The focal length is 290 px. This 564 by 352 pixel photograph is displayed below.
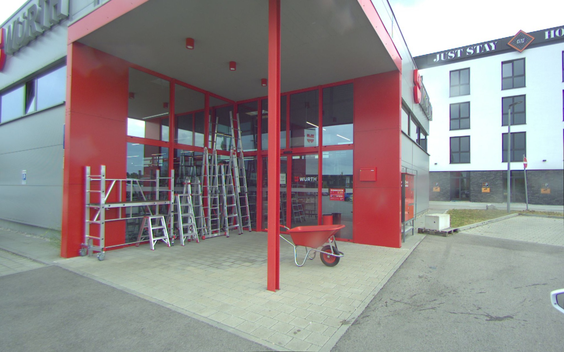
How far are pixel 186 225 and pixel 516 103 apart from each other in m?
31.1

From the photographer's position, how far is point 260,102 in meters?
3.96

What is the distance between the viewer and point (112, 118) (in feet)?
20.3

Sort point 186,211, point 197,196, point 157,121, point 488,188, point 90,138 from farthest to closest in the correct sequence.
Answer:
point 488,188, point 157,121, point 197,196, point 186,211, point 90,138

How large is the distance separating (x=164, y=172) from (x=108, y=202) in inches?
70.3

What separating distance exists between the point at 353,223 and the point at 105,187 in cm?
567

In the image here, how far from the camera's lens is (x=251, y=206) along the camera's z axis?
10.6 metres

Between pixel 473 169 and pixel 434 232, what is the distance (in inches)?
918

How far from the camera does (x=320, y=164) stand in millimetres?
7736

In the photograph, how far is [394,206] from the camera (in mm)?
6701

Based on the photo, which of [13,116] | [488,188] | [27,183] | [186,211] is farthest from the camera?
[488,188]

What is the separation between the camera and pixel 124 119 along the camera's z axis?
6.51m

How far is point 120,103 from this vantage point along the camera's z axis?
6315mm

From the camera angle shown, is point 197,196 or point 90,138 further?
point 197,196

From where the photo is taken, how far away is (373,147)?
6.98m

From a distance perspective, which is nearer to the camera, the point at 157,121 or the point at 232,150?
the point at 232,150

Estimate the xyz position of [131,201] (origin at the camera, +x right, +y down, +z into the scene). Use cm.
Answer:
(-316, 45, 598)

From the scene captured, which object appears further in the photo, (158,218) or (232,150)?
(232,150)

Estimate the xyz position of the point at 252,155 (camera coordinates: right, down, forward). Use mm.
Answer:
(-1007, -688, 9314)

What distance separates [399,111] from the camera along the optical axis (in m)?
6.84

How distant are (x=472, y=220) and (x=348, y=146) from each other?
7104 millimetres

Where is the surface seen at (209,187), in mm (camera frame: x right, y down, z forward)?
(-2132, 246, 8290)

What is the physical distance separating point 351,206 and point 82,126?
6132mm
